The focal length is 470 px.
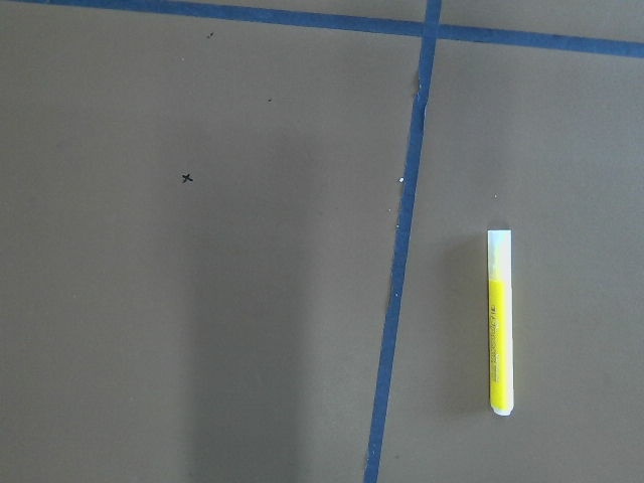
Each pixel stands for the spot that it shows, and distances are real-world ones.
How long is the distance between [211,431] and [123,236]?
6.48 inches

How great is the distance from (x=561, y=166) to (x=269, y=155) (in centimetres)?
21.0

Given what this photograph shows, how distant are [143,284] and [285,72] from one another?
192 mm

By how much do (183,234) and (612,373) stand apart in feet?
1.086

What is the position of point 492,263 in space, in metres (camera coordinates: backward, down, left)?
(-0.333, 0.017, -0.121)

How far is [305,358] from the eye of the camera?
0.351m

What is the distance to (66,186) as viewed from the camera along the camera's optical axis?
35.7 cm

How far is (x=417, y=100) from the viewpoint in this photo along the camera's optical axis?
335mm

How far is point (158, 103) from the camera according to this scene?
1.144ft

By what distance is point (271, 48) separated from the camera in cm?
34.0

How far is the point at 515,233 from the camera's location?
0.335 m

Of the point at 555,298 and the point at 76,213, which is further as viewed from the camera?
the point at 76,213

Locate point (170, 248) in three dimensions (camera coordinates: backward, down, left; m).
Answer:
(-0.354, 0.006, 0.116)

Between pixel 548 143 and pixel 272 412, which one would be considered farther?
pixel 272 412

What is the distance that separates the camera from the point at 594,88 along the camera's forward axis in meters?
0.325

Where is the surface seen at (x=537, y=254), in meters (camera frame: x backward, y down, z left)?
(-0.335, 0.010, -0.154)

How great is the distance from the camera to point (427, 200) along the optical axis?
338mm

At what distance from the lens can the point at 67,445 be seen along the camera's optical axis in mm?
369

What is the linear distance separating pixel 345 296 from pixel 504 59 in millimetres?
204

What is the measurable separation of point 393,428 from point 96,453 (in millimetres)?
236
